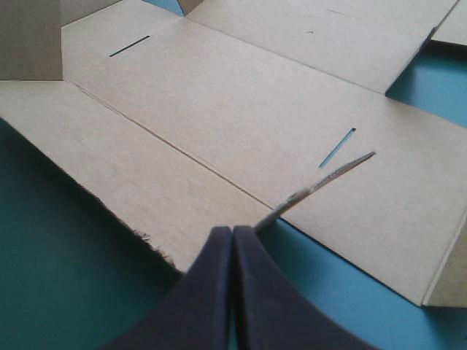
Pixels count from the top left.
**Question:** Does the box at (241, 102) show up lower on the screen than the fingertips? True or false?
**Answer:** False.

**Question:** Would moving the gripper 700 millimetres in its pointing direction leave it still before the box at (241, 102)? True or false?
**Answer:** False.

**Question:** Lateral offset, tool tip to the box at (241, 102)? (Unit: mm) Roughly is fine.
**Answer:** Right 12 millimetres.

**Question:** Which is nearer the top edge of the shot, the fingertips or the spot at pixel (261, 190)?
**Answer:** The spot at pixel (261, 190).

